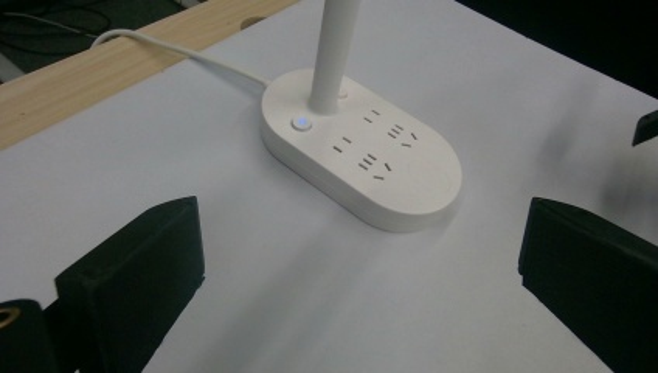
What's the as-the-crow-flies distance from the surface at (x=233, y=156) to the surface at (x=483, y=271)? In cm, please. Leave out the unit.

21.7

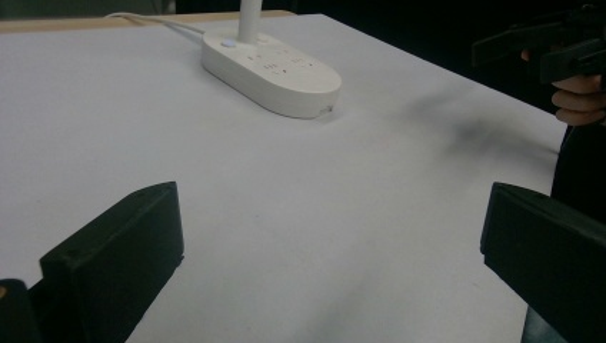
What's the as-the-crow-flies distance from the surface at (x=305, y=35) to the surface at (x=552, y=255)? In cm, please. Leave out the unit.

52.5

